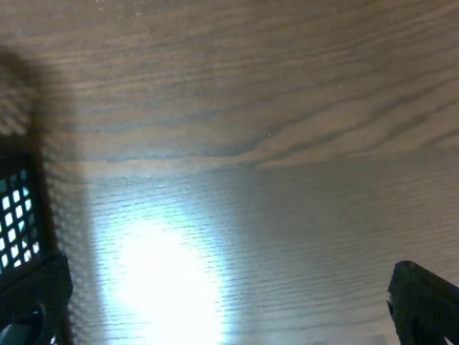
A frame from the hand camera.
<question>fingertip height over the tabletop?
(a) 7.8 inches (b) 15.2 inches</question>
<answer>a</answer>
